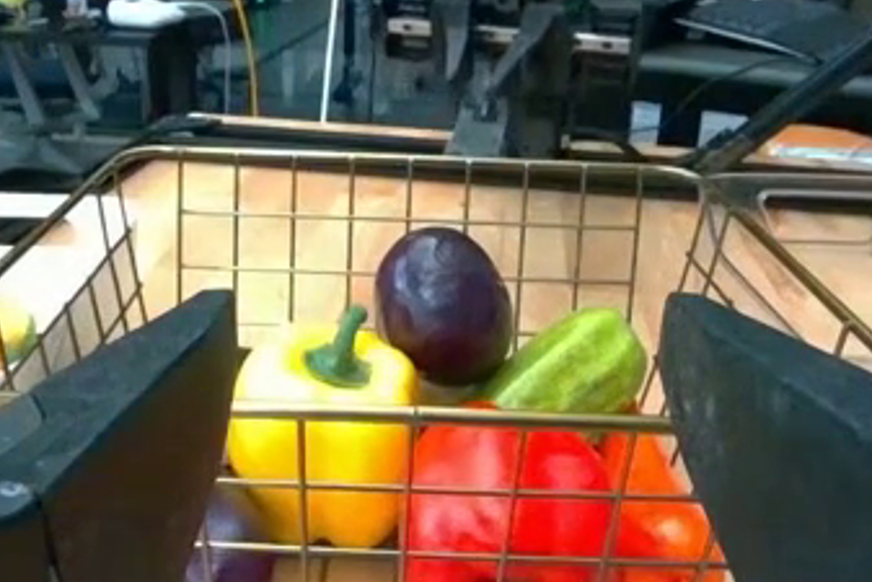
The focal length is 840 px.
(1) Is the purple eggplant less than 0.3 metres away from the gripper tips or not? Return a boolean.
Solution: True
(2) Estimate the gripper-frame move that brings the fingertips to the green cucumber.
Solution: Right by 0.076 metres, down by 0.140 metres and forward by 0.215 metres.
